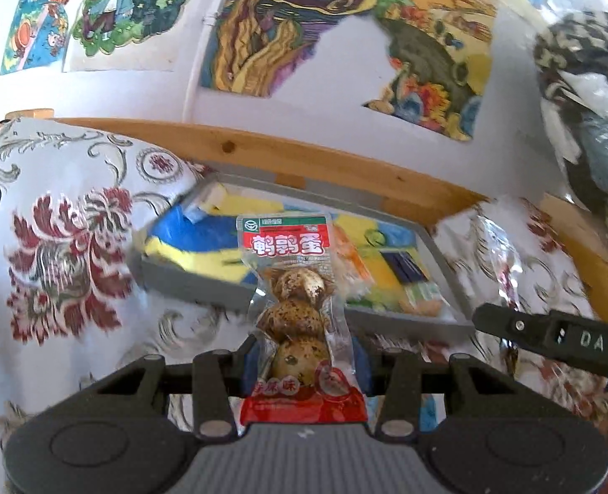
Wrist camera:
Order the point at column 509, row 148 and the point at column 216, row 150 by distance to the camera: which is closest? point at column 216, row 150
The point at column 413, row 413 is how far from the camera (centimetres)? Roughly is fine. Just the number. 6
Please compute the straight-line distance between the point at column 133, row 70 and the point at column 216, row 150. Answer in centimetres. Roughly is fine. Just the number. 25
